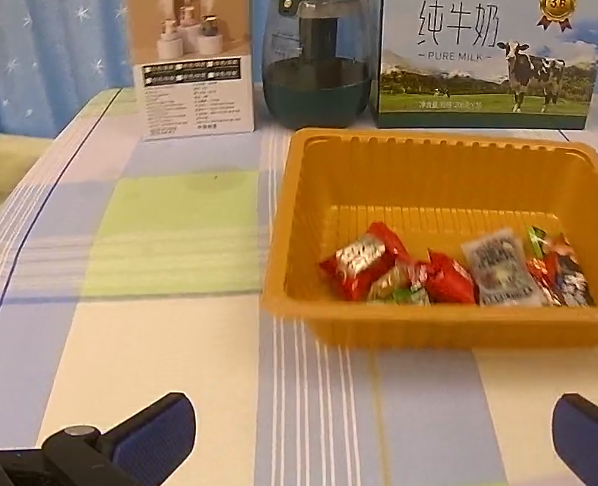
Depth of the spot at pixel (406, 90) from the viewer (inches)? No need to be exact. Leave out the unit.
24
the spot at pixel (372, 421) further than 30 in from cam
no
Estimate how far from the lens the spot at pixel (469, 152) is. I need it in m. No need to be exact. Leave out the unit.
0.45
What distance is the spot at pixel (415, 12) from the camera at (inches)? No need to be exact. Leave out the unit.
21
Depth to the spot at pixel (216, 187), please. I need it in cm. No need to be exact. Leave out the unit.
53
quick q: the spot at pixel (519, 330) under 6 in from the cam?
no
